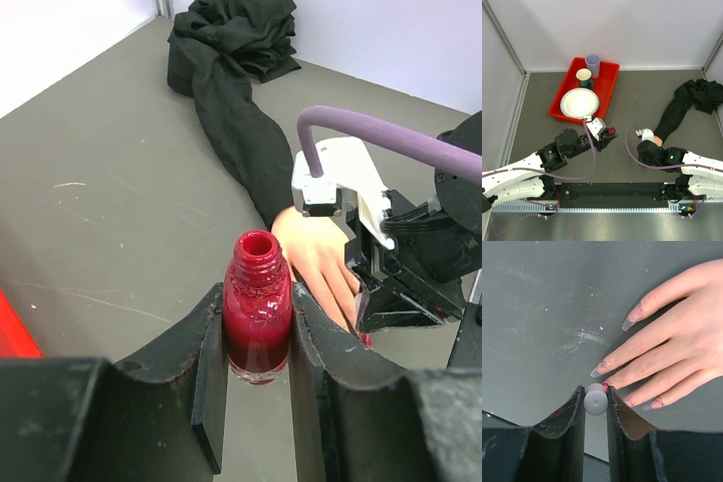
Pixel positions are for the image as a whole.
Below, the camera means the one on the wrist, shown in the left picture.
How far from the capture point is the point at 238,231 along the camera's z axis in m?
0.481

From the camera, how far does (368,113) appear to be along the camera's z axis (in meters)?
0.610

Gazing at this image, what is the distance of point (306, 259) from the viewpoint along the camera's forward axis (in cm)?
41.4

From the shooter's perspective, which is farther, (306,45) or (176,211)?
(306,45)

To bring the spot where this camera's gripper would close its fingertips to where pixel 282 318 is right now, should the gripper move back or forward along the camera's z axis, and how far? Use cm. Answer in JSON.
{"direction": "back", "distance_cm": 4.3}

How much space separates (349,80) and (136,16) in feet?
1.468

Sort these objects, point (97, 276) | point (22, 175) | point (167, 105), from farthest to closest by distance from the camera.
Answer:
point (167, 105)
point (22, 175)
point (97, 276)

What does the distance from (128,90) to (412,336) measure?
56.9 cm

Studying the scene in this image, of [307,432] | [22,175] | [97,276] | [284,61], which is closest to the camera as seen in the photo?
[307,432]

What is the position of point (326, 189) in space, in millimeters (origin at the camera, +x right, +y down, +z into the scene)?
(51, -31, 235)

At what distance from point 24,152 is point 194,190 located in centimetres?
26.5

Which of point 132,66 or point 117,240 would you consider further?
point 132,66

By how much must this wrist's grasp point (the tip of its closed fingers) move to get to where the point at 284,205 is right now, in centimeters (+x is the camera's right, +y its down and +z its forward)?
(4.3, -6.0, 29.9)

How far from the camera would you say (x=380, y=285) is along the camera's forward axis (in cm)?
28.5

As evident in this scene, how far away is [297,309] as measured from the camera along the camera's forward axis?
116mm

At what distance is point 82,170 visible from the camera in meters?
0.550

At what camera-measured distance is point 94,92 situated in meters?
0.659

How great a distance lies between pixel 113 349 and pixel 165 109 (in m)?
0.390

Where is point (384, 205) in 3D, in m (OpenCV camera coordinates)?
(0.093, -0.023, 0.253)

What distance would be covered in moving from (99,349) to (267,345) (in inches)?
13.25

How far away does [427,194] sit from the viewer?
50.9 cm

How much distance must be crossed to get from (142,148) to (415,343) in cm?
44.0

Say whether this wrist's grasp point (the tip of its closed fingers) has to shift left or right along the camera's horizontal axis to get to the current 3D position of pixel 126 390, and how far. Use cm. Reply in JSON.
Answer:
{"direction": "left", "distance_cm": 1.9}

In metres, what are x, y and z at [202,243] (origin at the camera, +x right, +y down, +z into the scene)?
(-0.046, 0.003, 0.472)

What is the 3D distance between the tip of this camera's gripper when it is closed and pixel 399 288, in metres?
0.153

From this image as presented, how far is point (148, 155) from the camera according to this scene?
565mm

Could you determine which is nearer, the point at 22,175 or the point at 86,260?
the point at 86,260
